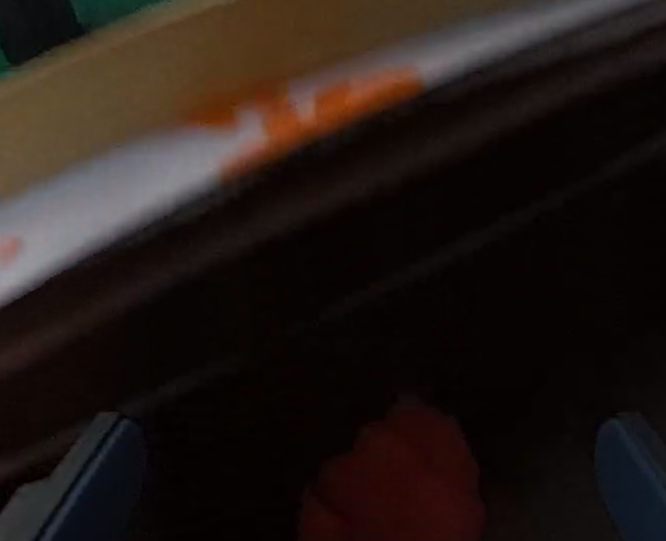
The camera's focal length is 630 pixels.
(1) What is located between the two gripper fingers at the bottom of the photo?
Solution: A dark red object
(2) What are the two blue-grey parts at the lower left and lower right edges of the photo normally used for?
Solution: Gripping objects
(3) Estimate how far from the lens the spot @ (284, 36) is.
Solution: 5.3 inches
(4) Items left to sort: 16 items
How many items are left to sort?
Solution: 16 items
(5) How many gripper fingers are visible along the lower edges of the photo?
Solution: Two
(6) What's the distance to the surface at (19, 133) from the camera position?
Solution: 5.2 inches
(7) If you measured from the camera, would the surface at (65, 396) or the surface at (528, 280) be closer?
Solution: the surface at (65, 396)
